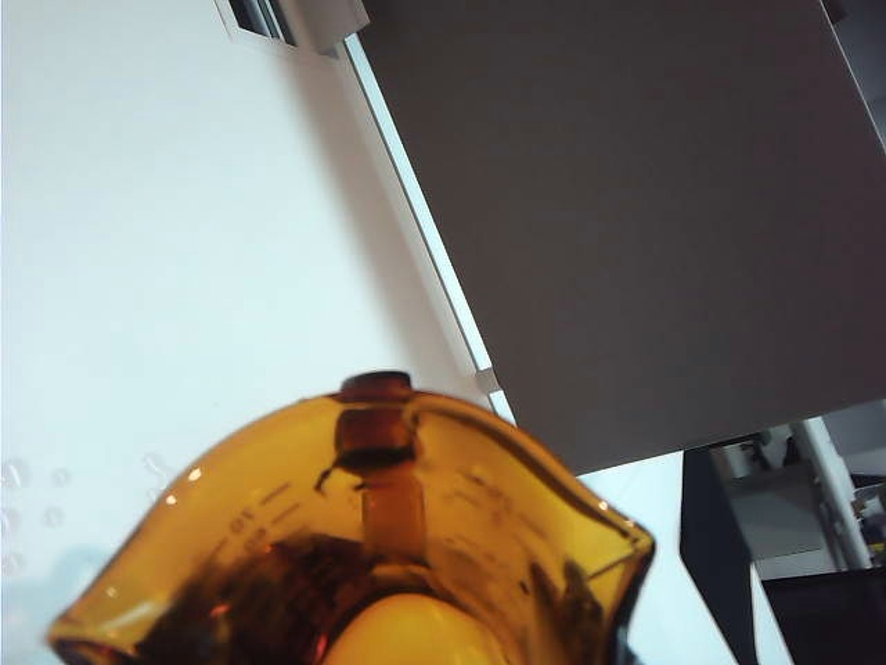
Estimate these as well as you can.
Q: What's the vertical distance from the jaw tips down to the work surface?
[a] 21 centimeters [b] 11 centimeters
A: [a] 21 centimeters
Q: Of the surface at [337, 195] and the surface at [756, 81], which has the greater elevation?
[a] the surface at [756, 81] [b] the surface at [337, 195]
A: [a] the surface at [756, 81]
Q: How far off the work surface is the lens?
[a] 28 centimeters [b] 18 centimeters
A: [a] 28 centimeters
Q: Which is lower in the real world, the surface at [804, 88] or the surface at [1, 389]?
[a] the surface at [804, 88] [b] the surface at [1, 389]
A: [b] the surface at [1, 389]
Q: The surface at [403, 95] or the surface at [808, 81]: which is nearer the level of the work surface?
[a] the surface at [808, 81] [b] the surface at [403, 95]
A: [b] the surface at [403, 95]
